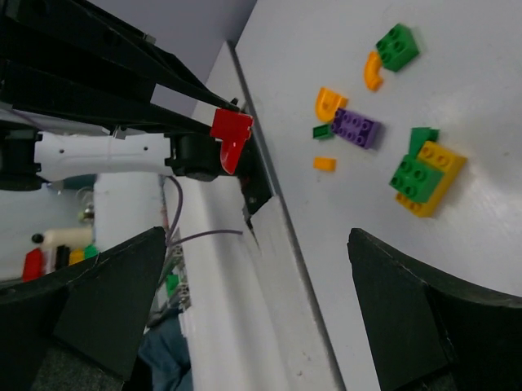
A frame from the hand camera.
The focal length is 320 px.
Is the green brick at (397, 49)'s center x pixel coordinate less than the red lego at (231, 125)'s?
no

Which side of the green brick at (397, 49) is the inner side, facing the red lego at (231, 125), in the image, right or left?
left

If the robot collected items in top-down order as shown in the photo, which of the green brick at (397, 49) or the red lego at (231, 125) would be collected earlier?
the green brick

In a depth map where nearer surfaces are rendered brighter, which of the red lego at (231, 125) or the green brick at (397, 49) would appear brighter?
the red lego

